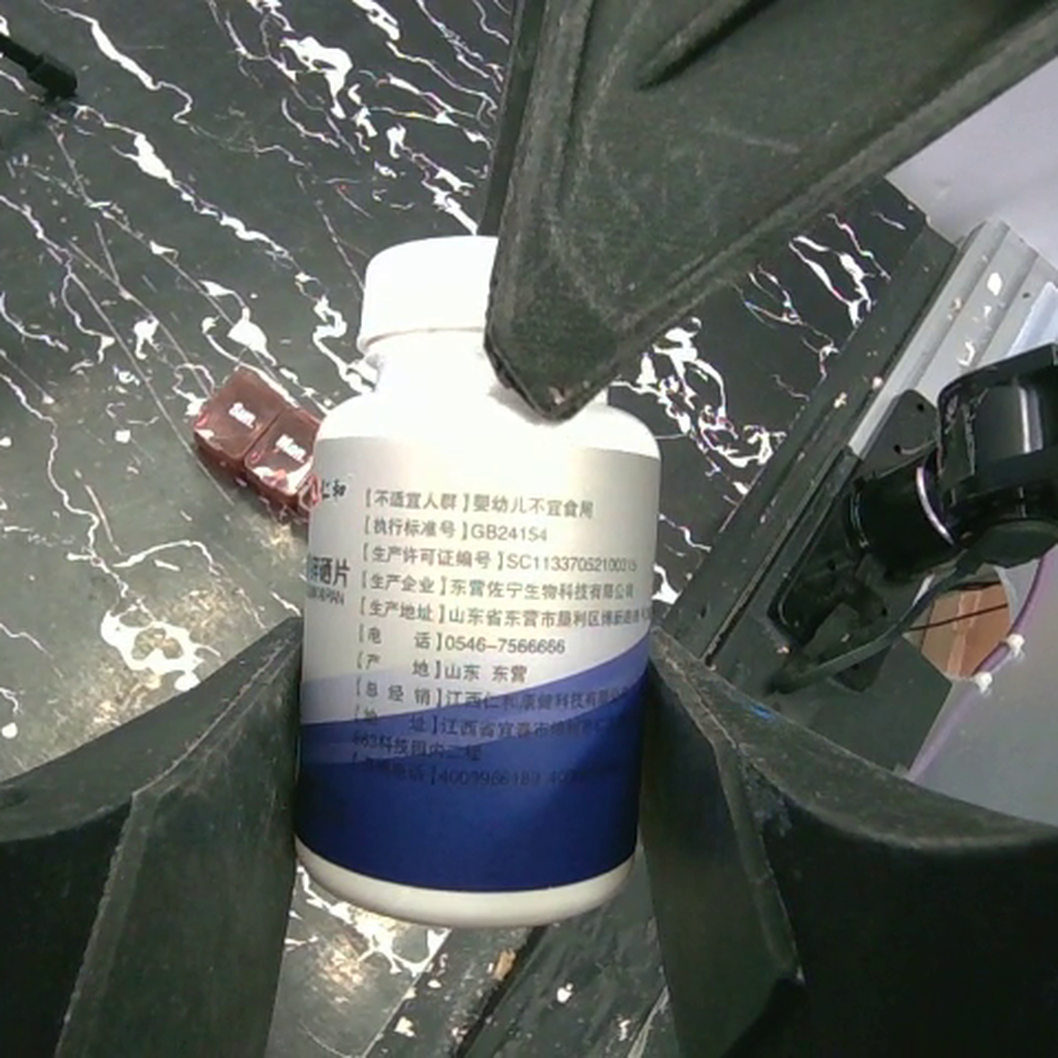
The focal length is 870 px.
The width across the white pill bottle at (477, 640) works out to forty-seven millimetres.
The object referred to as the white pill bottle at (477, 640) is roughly seventy millimetres long.
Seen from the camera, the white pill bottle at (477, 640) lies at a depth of one hundred four millimetres.
